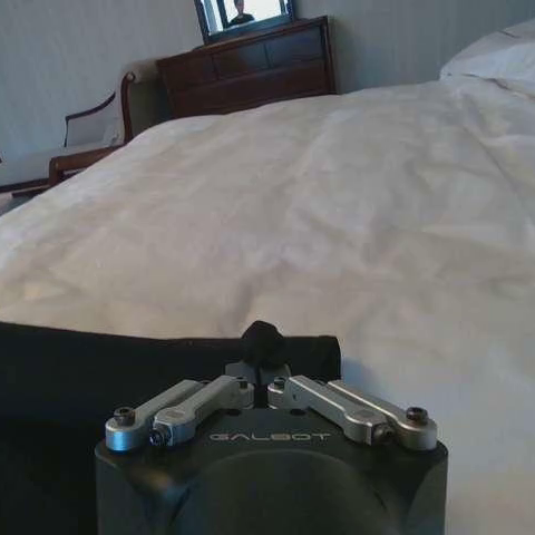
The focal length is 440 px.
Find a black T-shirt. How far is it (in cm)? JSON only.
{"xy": [242, 19], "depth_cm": 307.2}
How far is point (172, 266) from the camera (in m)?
0.494
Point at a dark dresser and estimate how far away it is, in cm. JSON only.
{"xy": [276, 64], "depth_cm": 275.5}
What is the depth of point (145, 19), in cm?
328.1
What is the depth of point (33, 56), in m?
3.648
